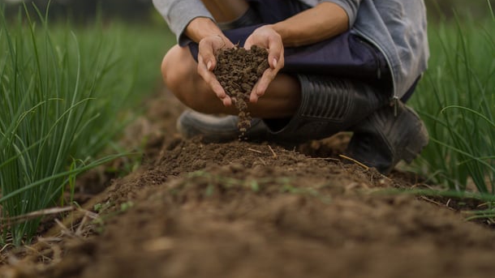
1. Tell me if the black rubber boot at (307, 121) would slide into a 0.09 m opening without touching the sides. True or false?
false
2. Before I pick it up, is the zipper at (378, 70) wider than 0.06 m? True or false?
false
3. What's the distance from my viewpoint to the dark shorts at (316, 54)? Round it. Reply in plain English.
It's roughly 1.8 m from the lens.
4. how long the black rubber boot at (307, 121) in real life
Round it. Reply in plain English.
It comes to about 0.4 m.
